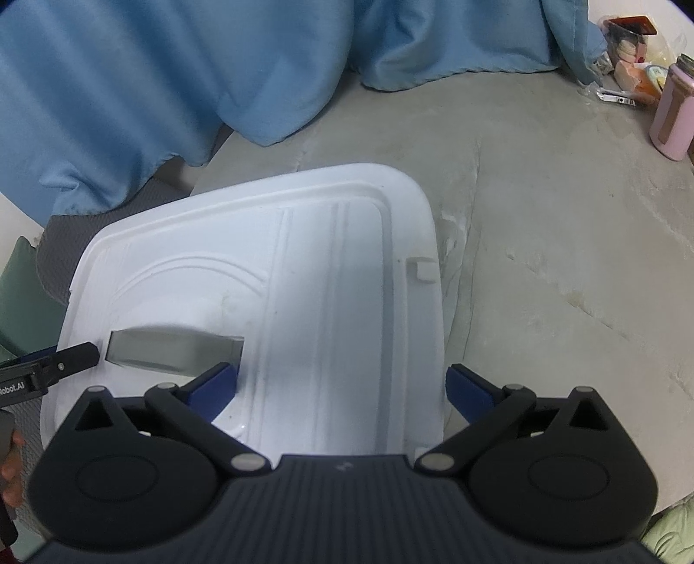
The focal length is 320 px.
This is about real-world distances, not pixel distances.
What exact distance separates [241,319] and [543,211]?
1.145ft

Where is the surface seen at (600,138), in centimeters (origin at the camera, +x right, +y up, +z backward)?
(39.9, 23.6, -34.3)

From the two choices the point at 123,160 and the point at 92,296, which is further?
the point at 123,160

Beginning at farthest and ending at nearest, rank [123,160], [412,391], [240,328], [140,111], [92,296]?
[123,160], [140,111], [92,296], [240,328], [412,391]

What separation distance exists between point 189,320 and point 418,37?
20.58 inches

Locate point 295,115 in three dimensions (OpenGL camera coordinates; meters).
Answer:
(-0.084, 0.300, -0.497)

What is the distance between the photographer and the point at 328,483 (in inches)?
1.97

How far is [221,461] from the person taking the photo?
0.055 meters

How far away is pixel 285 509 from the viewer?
4.3cm

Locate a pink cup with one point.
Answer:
[672,121]

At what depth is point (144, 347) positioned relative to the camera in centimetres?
16.9

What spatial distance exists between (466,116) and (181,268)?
0.462 meters

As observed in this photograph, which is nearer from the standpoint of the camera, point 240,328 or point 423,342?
point 423,342

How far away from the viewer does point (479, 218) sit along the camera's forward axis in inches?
13.61

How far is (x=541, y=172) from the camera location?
350 millimetres

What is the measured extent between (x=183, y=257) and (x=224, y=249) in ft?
0.101

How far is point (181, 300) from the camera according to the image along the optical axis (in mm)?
171

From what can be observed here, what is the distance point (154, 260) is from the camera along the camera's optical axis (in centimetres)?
19.5
